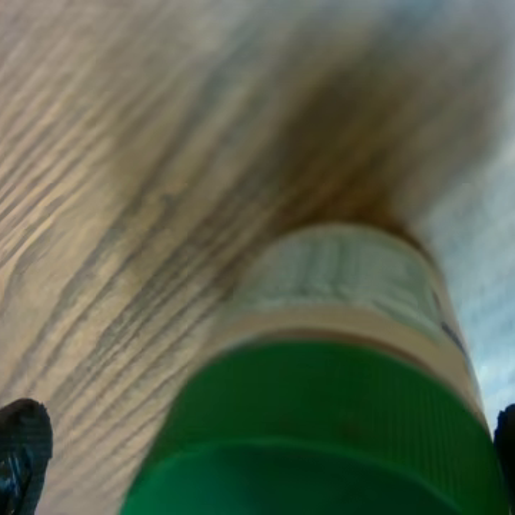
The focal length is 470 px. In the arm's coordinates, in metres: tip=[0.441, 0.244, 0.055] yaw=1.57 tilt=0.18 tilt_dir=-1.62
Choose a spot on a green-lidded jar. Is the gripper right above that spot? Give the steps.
Green-lidded jar: at (325, 422)
Where the gripper would land: (309, 289)
Gap right in the image ≈ 0.011 m
Gap up in the image ≈ 0.021 m (measured in the arm's xy plane; from this camera angle, the point appears below the landing spot)
Image right, in the arm's axes = (cos(yaw), sin(yaw)) = (cos(1.57), sin(1.57)) = (0.001, 1.000)
Image up, in the arm's axes = (-sin(yaw), cos(yaw)) = (-1.000, 0.001)
Move = gap right × image right + gap up × image up = 0.011 × (0.001, 1.000) + 0.021 × (-1.000, 0.001) = (-0.021, 0.011) m
Goal = tip + move = (0.441, 0.244) + (-0.021, 0.011) = (0.420, 0.255) m
Length of the move = √((-0.021)² + 0.011²) = 0.024 m
Lined up (within 0.02 m)? 0.024 ≥ 0.02, so no
